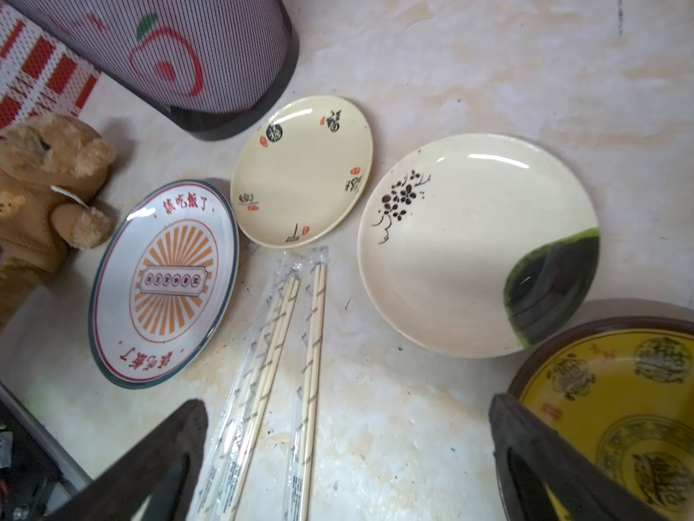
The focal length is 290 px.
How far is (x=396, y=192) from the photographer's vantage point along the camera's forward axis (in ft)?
0.80

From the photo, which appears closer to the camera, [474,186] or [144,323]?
[474,186]

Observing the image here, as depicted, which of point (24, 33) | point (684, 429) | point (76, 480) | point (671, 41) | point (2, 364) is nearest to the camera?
point (684, 429)

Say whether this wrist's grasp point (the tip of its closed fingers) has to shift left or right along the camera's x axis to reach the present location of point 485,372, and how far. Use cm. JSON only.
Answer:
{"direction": "right", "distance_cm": 9.1}

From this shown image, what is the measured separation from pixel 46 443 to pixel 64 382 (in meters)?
0.06

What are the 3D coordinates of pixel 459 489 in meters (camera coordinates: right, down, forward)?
(0.070, 0.132, 0.182)

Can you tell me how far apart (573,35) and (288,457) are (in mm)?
389

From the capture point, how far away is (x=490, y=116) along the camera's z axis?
24.5 cm

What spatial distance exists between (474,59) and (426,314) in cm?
22.4

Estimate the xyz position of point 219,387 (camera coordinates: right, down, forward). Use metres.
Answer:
(-0.113, 0.105, 0.258)

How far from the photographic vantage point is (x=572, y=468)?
67mm

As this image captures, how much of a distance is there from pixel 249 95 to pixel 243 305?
21.8 centimetres

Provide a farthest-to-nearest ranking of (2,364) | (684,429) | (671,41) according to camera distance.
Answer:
(2,364), (671,41), (684,429)

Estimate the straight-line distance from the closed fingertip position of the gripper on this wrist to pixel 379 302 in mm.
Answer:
124

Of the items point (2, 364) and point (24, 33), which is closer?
point (2, 364)

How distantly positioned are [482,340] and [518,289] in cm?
4.0

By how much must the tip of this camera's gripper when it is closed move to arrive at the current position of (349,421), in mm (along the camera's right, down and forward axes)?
(2, 60, 118)

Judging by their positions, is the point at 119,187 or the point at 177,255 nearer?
the point at 177,255

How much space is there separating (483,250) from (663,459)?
0.441 feet

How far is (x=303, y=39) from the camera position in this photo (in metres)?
0.36

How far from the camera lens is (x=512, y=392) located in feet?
0.58

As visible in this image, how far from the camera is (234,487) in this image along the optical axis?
0.23 meters

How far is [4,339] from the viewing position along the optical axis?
40.1 centimetres

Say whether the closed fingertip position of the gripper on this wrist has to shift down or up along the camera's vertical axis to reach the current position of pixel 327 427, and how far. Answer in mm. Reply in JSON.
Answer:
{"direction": "down", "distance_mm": 65}

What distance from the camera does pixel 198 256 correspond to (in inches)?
11.96

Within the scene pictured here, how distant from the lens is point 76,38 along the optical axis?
0.763 ft

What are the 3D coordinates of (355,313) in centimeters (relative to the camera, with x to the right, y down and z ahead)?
(0.7, 3.9, 23.6)
